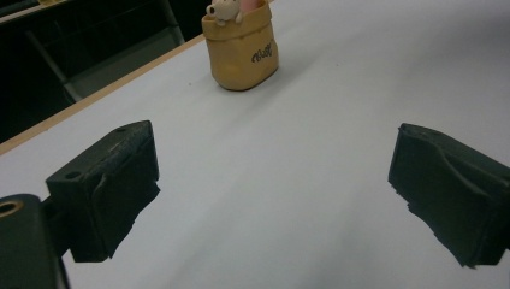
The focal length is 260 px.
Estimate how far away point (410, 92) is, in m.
0.23
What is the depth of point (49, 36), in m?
1.29
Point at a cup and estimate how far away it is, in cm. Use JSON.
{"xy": [241, 54], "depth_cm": 27.5}
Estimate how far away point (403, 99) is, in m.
0.23
